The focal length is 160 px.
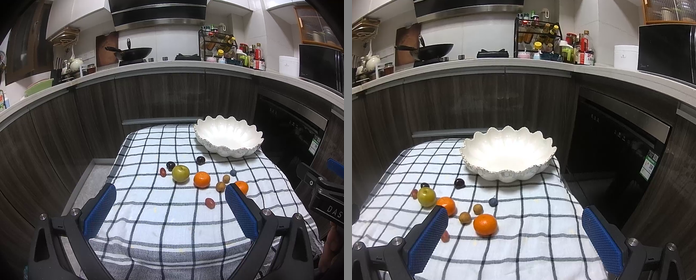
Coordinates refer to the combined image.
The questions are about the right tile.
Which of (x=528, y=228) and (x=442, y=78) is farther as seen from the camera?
(x=442, y=78)

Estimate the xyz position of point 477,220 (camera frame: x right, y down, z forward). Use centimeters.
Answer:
(-8.7, 14.9, 27.1)

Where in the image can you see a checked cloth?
(526, 254)

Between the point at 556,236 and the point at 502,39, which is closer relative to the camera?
the point at 556,236

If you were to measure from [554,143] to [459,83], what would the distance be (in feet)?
2.173

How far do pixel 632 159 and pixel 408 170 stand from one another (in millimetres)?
745

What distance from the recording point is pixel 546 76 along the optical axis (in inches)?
32.75

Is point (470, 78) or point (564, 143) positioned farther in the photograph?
point (564, 143)

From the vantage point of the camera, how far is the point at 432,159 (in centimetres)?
50.3

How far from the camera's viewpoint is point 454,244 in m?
0.240

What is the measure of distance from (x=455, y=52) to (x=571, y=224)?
144.0 centimetres

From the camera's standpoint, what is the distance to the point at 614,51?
2.560ft

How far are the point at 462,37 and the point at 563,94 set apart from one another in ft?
3.225

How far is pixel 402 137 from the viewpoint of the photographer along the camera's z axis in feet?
2.757

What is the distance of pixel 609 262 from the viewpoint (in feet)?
0.191

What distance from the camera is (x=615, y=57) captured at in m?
0.780

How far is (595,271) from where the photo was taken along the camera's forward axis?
0.199m

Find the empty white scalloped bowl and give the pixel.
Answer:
[510, 172]

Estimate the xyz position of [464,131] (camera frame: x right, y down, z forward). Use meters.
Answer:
(-0.342, -0.057, 0.897)
